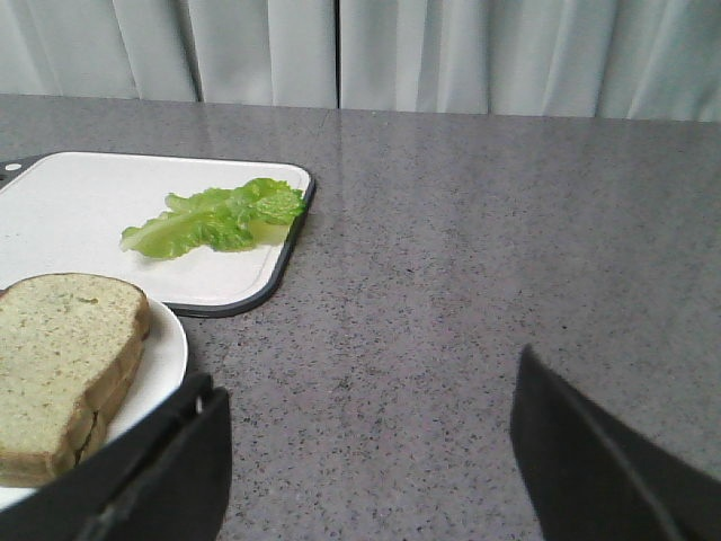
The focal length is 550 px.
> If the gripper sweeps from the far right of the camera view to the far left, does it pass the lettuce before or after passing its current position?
after
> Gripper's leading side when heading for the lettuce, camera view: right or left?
left
